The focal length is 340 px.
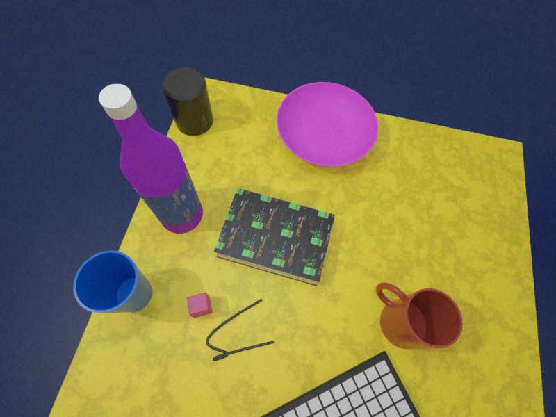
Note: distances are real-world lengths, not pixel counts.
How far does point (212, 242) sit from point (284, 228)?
129 mm

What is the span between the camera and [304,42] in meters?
1.755

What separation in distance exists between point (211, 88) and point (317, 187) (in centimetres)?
31.4

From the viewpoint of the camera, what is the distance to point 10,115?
149.8 centimetres

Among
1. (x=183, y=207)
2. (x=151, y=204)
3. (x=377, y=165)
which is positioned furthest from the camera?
(x=377, y=165)

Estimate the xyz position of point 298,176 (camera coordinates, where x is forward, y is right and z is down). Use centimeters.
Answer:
(64.6, 3.9, -6.0)

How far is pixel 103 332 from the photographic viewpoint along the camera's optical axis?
0.524 meters

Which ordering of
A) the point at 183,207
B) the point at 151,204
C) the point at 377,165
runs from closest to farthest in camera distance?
1. the point at 151,204
2. the point at 183,207
3. the point at 377,165

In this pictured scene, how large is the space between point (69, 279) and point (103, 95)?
1142 millimetres

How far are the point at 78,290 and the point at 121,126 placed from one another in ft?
0.779

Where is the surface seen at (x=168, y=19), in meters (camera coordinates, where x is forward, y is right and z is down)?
(1.774, -0.570, -0.987)

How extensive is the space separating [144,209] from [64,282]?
2.832ft

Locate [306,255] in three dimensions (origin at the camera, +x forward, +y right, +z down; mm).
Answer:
(552, 46, 76)

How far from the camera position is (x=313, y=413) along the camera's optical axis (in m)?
0.480

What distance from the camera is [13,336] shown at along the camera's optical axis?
1154mm

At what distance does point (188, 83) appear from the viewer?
1.909 feet

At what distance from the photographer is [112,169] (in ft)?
4.652

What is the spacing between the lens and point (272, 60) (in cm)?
169.4

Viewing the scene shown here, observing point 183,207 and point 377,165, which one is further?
point 377,165

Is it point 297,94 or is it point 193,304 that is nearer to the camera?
point 193,304

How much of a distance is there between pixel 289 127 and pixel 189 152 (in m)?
0.201

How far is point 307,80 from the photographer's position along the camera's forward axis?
1656 millimetres
